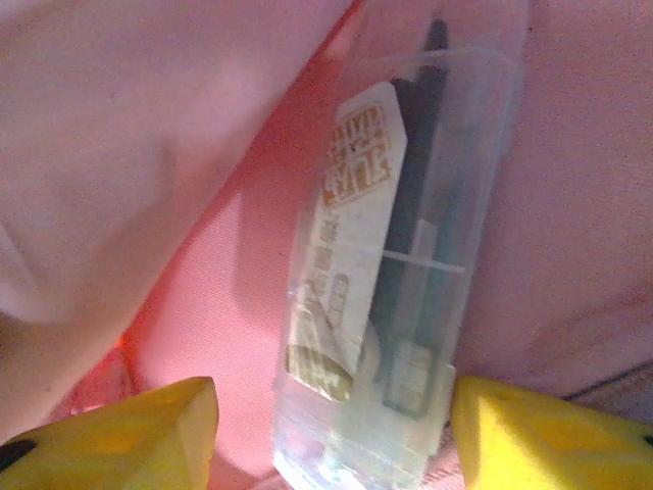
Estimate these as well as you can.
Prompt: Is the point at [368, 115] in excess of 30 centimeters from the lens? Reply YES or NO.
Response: NO

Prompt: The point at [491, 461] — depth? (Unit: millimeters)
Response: 71

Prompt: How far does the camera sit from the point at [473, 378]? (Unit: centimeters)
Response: 8.6

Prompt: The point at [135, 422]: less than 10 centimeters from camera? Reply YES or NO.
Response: YES

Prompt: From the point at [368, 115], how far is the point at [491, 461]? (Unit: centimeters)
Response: 9.0

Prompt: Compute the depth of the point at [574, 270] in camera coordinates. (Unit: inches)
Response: 3.3

